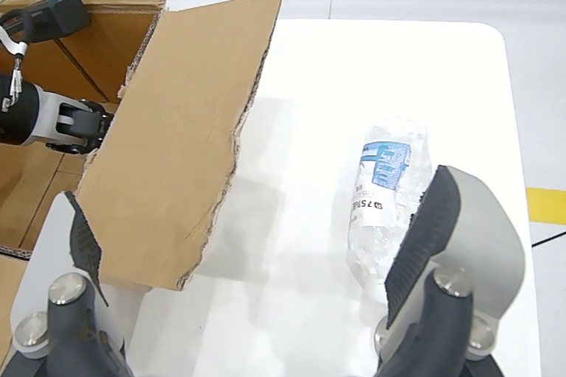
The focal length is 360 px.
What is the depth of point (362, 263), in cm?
33.7
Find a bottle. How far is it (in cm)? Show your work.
Pixel: (393, 175)
Edge pixels: (366, 294), (407, 119)
Size in pixels = sqrt((407 - 366)**2 + (294 - 119)**2) = 180 px
Physical size ~ 17.7 cm
Distance = focal length * physical size / size in pixels = 360 * 17.7 / 180 = 35.4 cm
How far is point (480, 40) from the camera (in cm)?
46.0
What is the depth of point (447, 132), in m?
0.406
